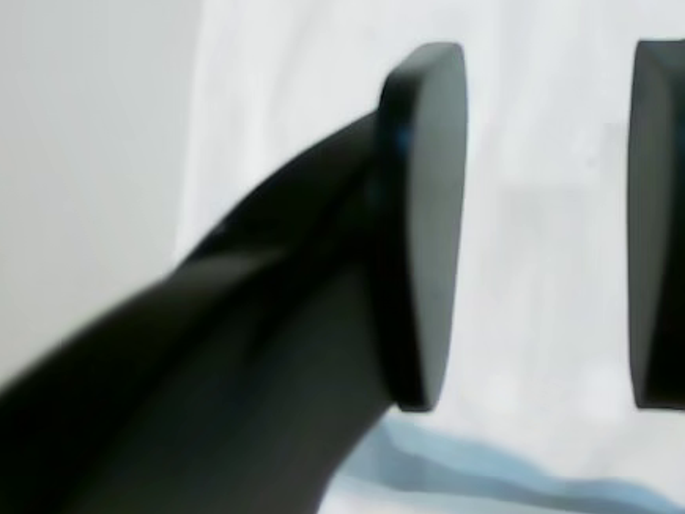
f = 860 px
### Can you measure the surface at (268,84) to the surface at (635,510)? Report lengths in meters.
Somewhere around 0.14 m.

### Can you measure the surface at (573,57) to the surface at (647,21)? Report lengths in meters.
Somewhere around 0.02 m.

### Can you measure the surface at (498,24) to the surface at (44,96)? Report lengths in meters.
Somewhere around 0.15 m.

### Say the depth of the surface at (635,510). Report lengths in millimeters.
Somewhere near 202 mm.

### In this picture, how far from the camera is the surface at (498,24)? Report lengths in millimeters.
I'd say 194 mm.

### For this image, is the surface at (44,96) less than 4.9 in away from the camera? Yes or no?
no

